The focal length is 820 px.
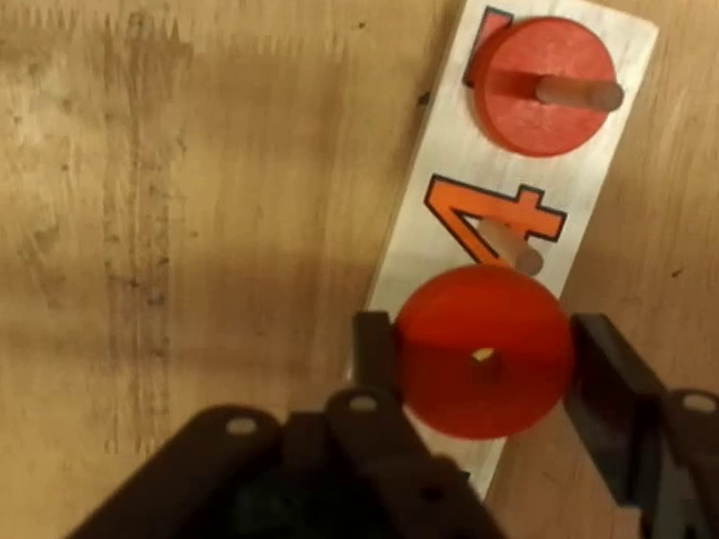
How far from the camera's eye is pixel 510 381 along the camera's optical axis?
0.549 ft

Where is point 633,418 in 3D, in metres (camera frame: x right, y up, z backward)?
(0.044, -0.024, -0.134)

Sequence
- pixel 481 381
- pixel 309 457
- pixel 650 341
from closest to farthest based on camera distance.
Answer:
pixel 309 457
pixel 481 381
pixel 650 341

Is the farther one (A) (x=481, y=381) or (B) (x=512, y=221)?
(B) (x=512, y=221)

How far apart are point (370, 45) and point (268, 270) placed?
73mm

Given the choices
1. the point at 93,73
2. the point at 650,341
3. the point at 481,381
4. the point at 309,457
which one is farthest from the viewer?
the point at 650,341

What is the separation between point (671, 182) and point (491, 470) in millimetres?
105

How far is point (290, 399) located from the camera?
0.259 metres

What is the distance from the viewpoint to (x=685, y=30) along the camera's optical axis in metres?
0.235

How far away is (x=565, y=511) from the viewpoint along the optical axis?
0.899 feet

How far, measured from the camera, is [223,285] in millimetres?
248

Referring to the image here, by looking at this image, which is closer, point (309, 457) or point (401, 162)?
point (309, 457)

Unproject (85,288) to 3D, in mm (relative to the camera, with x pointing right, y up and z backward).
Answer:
(-84, -6, -246)

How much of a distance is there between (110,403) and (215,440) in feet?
0.509

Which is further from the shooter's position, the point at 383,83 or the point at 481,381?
the point at 383,83

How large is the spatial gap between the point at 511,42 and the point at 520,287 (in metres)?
0.077

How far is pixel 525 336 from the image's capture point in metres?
0.166

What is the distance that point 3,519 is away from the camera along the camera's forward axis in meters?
0.265

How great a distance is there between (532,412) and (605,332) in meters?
0.024

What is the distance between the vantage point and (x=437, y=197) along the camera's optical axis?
239 millimetres

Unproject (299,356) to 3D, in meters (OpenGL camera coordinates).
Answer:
(-0.019, -0.027, -0.255)

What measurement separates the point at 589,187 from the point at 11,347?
0.597 feet

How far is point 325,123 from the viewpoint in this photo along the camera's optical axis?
23.7 centimetres
